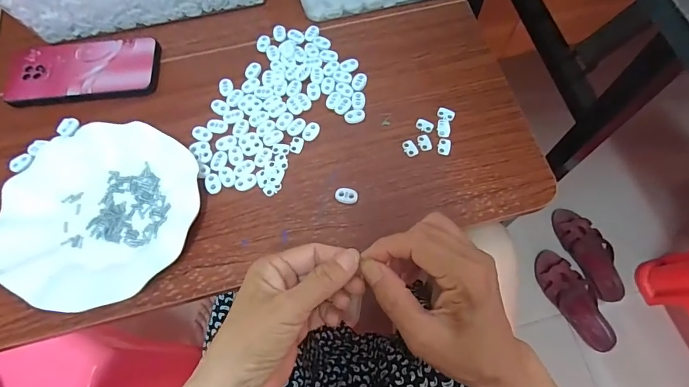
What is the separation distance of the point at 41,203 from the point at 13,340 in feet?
0.420

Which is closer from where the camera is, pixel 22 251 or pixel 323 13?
pixel 22 251

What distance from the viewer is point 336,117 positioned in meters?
0.442

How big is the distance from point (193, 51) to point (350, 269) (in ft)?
1.235

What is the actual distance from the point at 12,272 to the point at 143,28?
0.312 m

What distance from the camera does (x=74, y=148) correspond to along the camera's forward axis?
1.431 feet

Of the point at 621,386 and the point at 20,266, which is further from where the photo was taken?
the point at 621,386

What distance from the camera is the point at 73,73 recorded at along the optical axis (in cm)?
47.5

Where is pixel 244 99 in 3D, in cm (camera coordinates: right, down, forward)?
(-11.2, -10.7, 45.4)

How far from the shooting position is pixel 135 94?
474 millimetres

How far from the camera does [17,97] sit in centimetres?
46.6

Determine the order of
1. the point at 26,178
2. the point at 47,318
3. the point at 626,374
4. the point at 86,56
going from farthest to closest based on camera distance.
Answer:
the point at 626,374 → the point at 86,56 → the point at 26,178 → the point at 47,318

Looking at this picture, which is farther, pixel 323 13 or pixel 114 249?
pixel 323 13

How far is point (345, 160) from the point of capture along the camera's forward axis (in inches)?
16.90

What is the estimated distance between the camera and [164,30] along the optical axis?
1.675ft

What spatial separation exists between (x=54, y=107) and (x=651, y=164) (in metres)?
1.445

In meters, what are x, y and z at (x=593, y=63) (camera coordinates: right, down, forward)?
(0.302, -0.158, 0.462)

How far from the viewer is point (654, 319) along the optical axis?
2.792 ft

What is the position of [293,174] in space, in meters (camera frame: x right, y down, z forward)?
(-0.053, -0.020, 0.422)

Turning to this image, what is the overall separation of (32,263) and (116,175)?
0.107 m

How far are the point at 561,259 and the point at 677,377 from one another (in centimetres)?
35.5

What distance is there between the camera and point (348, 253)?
0.282m

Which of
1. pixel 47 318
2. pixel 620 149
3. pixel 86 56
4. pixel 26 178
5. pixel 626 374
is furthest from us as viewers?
pixel 620 149
